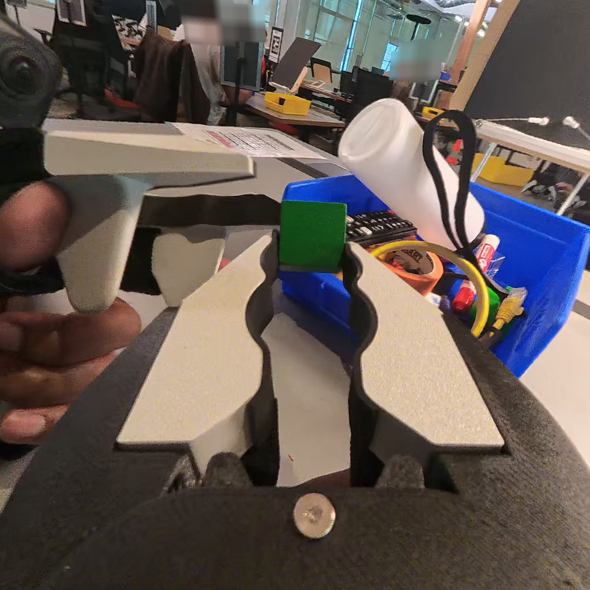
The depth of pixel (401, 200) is 13.0 inches.
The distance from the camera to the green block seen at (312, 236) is 5.2 inches.
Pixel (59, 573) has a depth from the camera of 1.9 inches.
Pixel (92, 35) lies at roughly 127.5 inches from the camera.
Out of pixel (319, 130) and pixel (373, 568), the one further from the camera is pixel (319, 130).
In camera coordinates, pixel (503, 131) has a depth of 19.7 inches.
